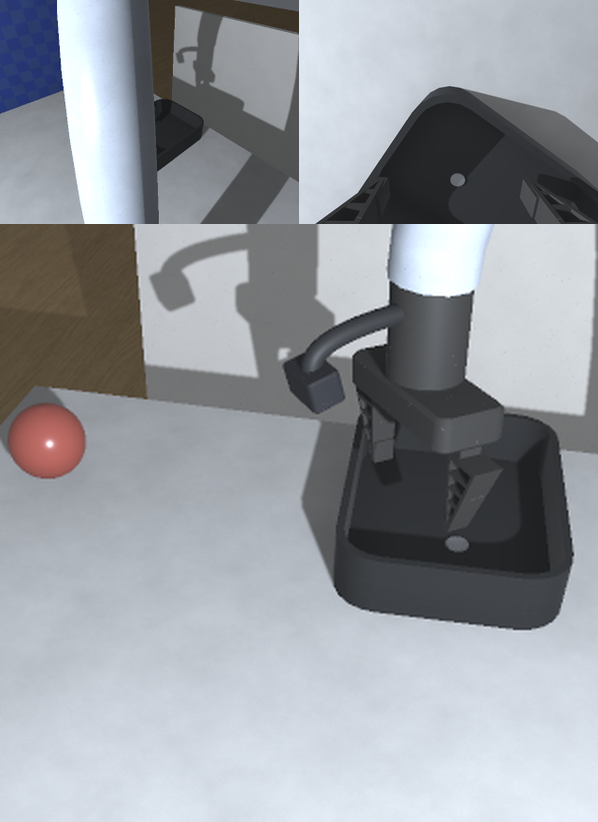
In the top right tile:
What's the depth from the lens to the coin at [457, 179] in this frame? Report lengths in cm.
20.0 cm

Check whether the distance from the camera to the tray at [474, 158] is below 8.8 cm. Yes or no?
no

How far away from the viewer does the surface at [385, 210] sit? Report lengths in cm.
19.3 cm

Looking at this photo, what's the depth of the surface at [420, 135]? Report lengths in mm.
186 mm

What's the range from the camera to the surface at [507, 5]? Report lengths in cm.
14.9 cm

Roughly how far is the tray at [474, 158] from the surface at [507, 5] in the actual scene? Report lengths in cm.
16.2 cm

